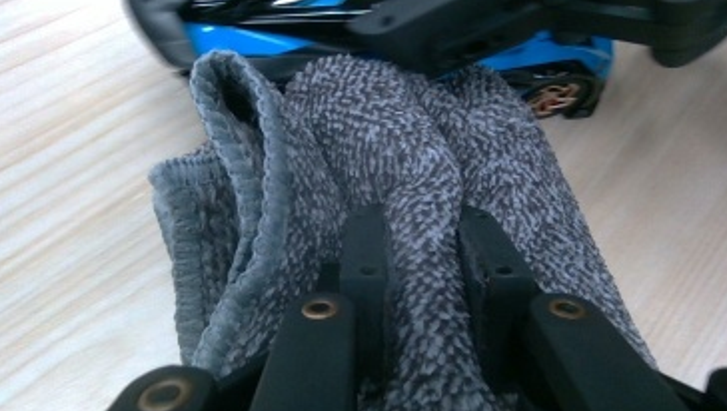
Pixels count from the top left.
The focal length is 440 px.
Okay, point <30, 324> versus the bunched grey knitted cloth at <392, 164>: which one's closer to the camera?
bunched grey knitted cloth at <392, 164>
I need the actual distance from the bunched grey knitted cloth at <392, 164> to the car at <254, 42>, not the on-screen one. In centimetres, please. Just the number.
5.8
Please report the distance between the lens and the car at <254, 42>. In centimetres, please. Just the number.
11.6
